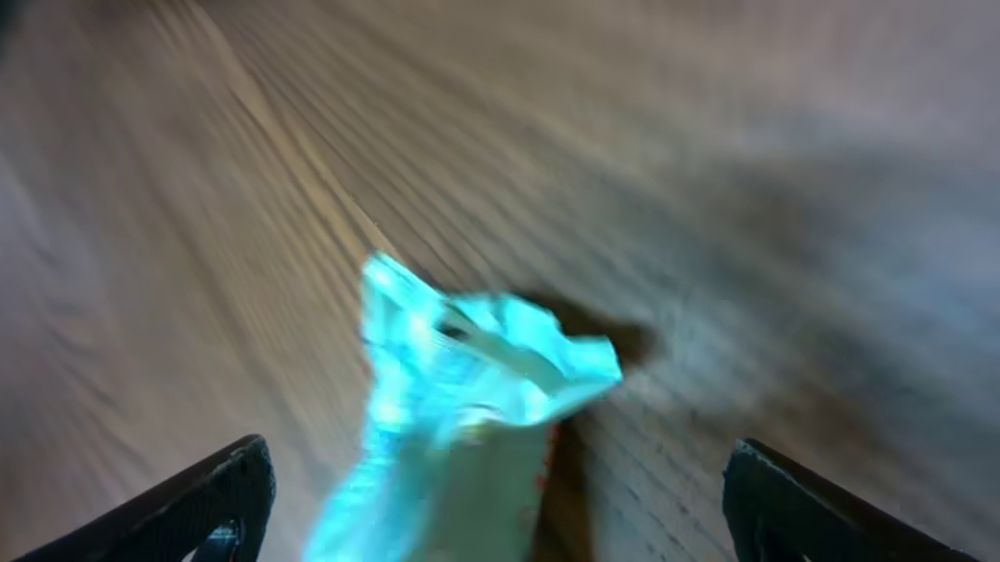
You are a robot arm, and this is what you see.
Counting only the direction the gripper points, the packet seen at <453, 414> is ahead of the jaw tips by 2.4 cm.
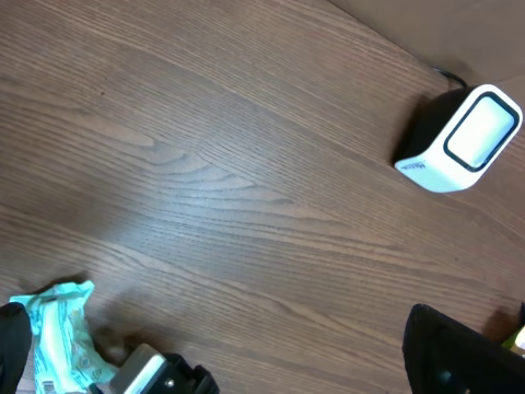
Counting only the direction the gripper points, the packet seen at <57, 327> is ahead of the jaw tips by 17.7 cm.
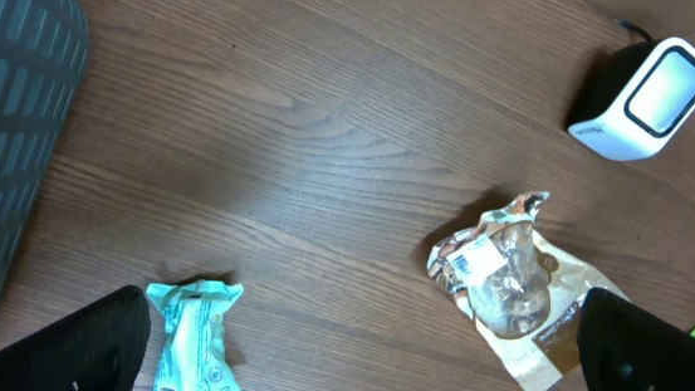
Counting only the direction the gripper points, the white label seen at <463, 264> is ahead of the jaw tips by 26.8 cm.
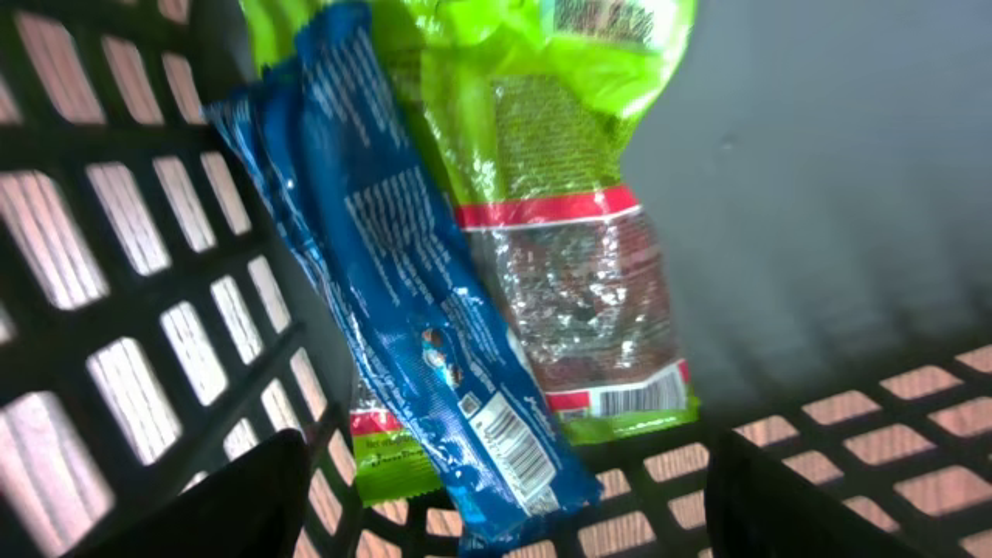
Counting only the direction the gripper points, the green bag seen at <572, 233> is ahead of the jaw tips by 9.1 cm.
